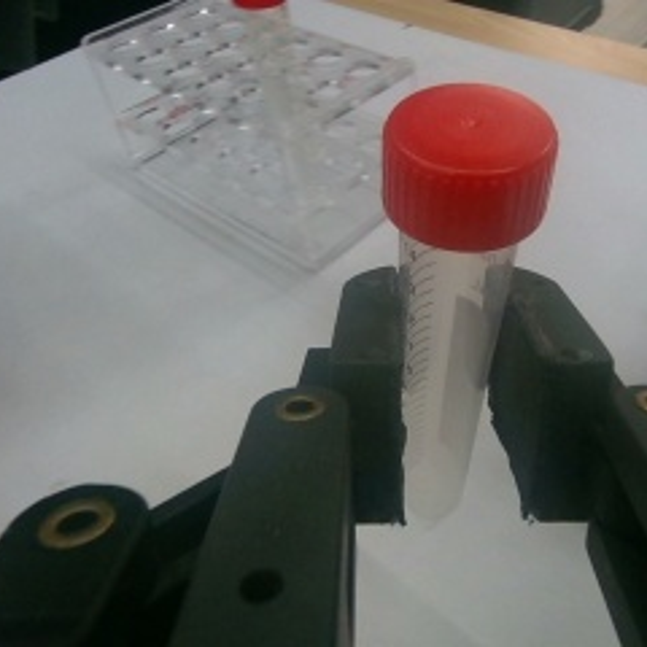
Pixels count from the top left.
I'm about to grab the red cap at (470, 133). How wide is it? For the red cap at (470, 133), the width is 1.8 cm.
